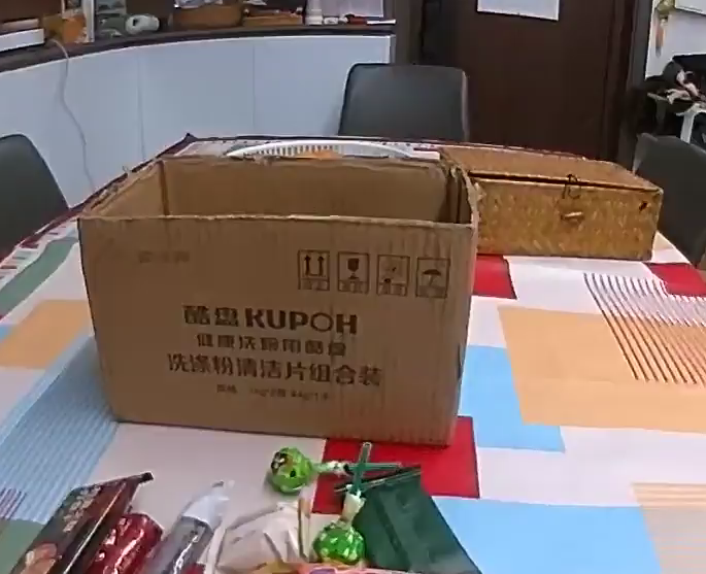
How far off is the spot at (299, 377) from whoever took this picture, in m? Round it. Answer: About 0.38 meters.
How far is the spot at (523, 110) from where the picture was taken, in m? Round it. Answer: About 2.54 meters.
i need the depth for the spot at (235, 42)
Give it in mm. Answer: About 2091 millimeters.
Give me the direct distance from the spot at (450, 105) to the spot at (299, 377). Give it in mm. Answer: About 1640 millimeters.
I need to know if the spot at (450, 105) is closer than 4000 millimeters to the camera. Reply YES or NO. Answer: YES.
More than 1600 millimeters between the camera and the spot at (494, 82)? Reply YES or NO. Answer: YES.
